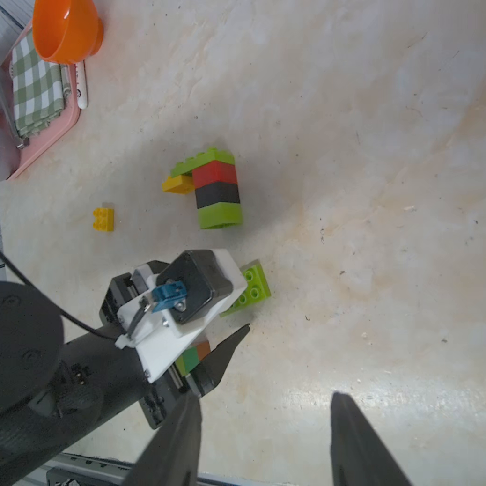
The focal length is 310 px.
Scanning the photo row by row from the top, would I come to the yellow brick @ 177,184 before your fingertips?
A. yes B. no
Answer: A. yes
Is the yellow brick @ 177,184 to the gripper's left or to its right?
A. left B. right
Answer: A. left
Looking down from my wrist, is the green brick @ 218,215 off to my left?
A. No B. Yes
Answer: B. Yes
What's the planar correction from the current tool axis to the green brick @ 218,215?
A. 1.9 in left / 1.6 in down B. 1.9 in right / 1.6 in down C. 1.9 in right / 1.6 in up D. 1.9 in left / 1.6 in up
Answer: A. 1.9 in left / 1.6 in down
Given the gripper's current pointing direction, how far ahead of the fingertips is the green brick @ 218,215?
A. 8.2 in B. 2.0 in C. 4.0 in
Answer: A. 8.2 in
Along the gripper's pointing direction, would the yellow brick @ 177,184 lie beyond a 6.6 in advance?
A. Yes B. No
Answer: A. Yes
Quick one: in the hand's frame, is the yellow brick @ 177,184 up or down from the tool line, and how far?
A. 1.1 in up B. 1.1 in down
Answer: B. 1.1 in down
